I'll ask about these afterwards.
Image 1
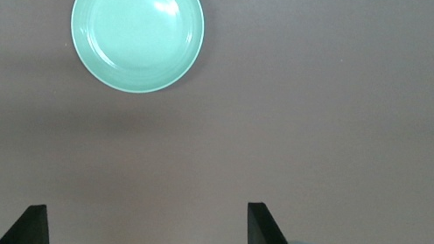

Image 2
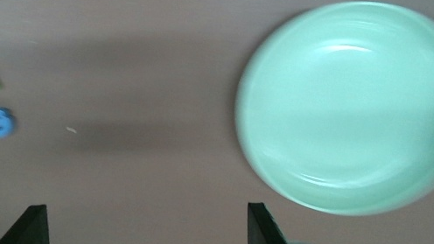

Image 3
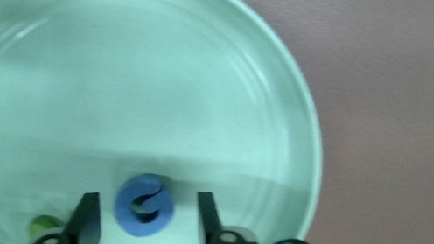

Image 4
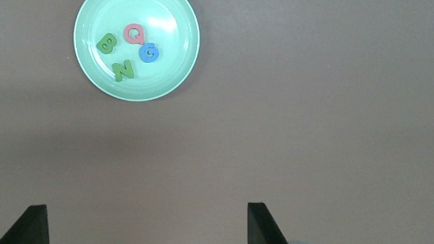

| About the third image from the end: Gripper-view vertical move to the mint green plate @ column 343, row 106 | up |
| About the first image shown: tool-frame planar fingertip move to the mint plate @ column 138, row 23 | left 1 inch, up 5 inches |
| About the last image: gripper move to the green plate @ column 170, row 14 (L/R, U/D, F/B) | right 1 inch, up 5 inches, forward 16 inches |
